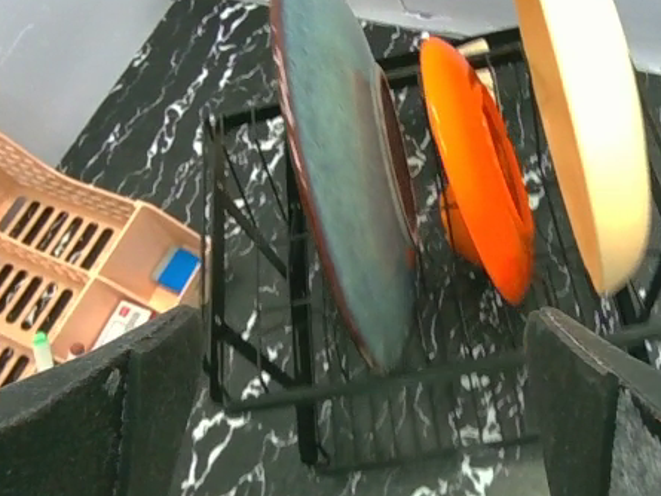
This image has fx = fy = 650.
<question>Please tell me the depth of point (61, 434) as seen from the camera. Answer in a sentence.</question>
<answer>Looking through the camera, point (61, 434) is about 8.9 cm away.</answer>
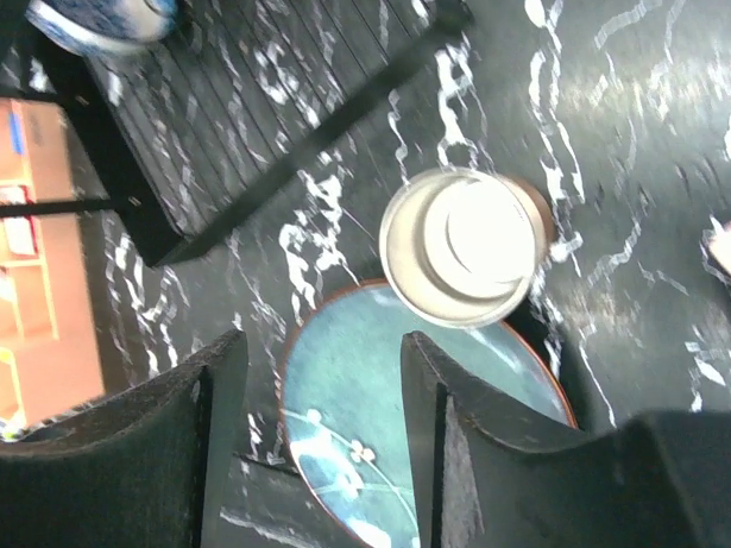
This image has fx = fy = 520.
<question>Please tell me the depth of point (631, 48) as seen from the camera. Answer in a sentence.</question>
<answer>Looking through the camera, point (631, 48) is about 27.1 cm away.</answer>
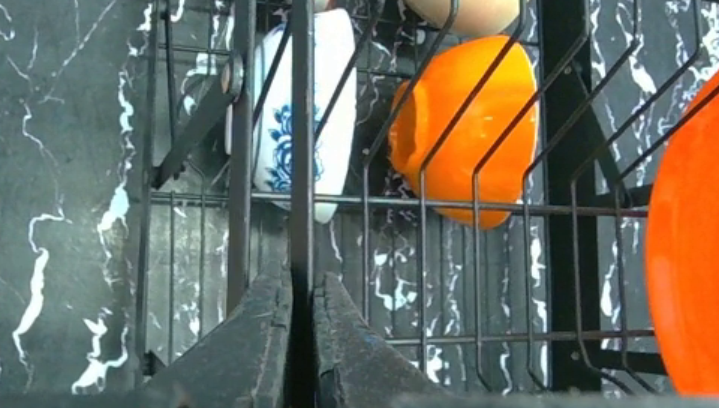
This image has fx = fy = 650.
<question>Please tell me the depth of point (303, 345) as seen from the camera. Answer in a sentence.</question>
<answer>Looking through the camera, point (303, 345) is about 12.3 cm away.</answer>
